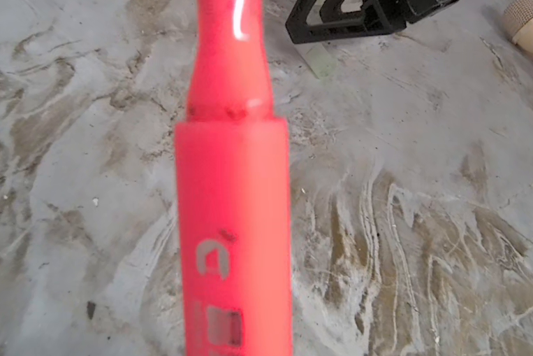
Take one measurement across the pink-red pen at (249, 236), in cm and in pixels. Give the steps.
Real size: about 1.4 cm
Endpoints: (180, 238), (291, 235)
Size in pixels = sqrt((291 - 180)^2 + (238 - 235)^2) = 111 px
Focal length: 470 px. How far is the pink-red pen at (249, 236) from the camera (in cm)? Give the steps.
Depth = focal length * real size / size in pixels = 470 * 1.4 / 111 = 5.9 cm
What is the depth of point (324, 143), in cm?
30.2
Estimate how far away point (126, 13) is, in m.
0.291
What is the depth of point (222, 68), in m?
0.058
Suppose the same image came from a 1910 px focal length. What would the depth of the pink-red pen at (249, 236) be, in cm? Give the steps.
Depth = focal length * real size / size in pixels = 1910 * 1.4 / 111 = 24.1 cm
